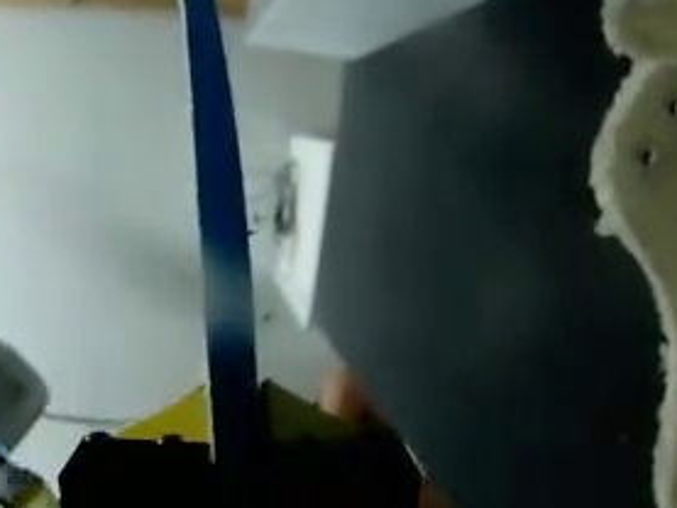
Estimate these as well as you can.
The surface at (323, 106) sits 1.50 meters from the camera.
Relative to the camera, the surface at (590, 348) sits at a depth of 0.25 meters.
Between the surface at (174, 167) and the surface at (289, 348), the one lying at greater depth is the surface at (289, 348).
